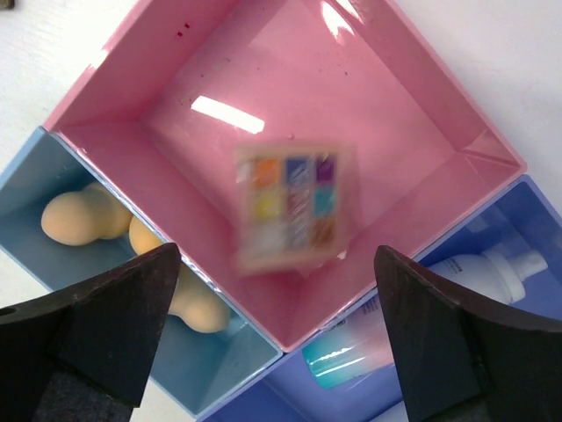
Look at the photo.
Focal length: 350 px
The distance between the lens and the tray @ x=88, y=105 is 165 millimetres.
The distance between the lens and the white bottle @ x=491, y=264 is 204 millimetres.
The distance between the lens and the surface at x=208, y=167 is 231 millimetres.
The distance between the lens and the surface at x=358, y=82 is 210 millimetres.
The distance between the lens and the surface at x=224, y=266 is 195 millimetres.
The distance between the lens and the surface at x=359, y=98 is 213 millimetres.
